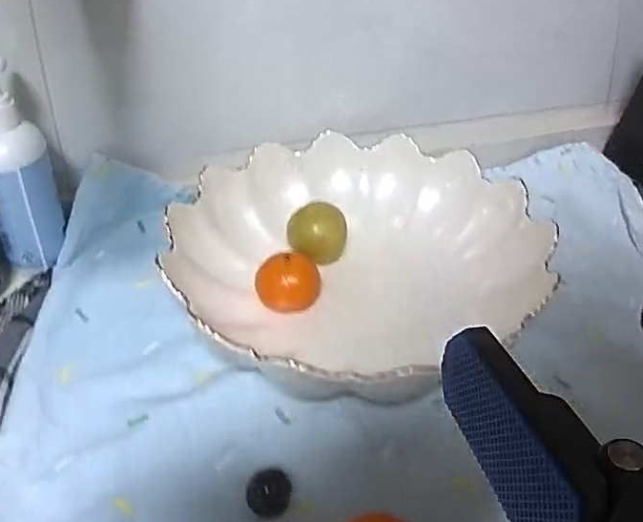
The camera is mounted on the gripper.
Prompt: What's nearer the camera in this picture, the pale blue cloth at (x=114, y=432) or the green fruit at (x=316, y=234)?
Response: The pale blue cloth, I think.

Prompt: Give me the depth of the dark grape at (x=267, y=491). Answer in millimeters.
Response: The camera is 298 mm from the dark grape at (x=267, y=491).

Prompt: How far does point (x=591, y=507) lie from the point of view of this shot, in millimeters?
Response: The depth is 71 mm.

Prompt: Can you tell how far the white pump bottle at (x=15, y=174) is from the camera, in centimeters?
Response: 39.4 cm from the camera.

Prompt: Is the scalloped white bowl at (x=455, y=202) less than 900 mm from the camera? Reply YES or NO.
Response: YES

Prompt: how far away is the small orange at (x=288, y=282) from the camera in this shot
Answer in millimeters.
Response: 411 mm, roughly.

